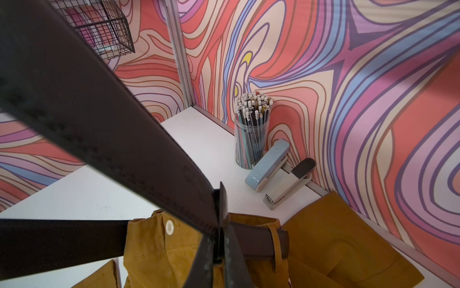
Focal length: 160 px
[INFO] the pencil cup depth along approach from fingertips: 30 cm
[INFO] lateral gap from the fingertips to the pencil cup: 6 cm right
